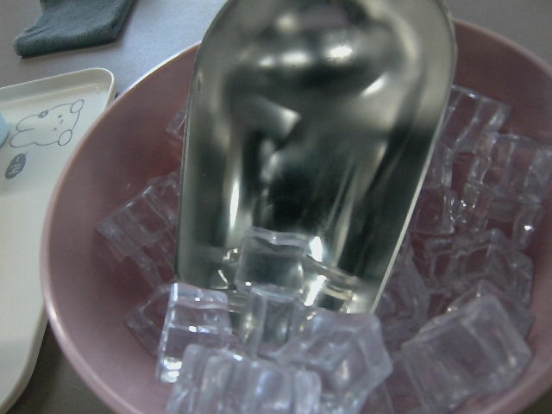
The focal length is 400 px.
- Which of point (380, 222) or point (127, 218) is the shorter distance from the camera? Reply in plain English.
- Point (380, 222) is the nearer one.
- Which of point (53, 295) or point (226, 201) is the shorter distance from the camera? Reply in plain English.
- Point (53, 295) is the nearer one.
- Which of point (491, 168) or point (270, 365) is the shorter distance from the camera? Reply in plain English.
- Point (270, 365) is the nearer one.
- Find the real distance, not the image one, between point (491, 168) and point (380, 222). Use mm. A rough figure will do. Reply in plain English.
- About 61 mm apart.
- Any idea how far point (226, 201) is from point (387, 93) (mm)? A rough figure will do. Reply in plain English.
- Estimated: 79 mm.
